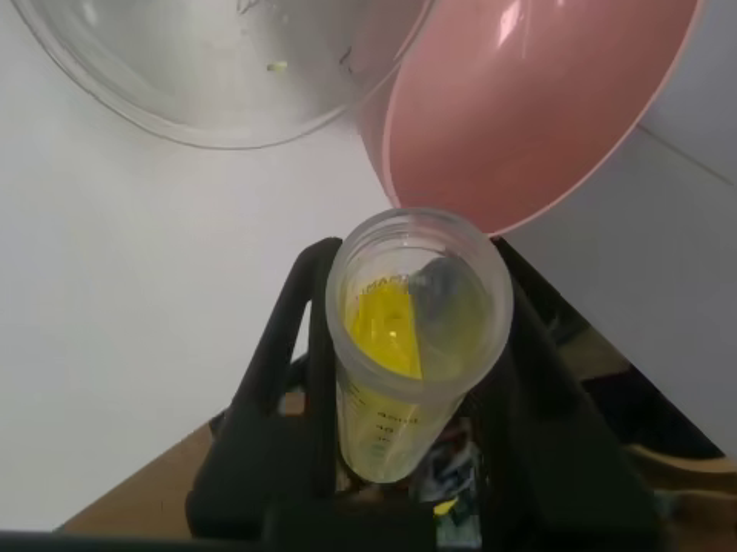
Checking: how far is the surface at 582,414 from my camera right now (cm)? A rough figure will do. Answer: 8 cm or so.
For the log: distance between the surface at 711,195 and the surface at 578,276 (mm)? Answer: 202 mm or so.
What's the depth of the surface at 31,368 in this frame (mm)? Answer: 254 mm, roughly.
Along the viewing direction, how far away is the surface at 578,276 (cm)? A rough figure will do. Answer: Roughly 55 cm.
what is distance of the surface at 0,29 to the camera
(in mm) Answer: Approximately 153 mm.
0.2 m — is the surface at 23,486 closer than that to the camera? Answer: no
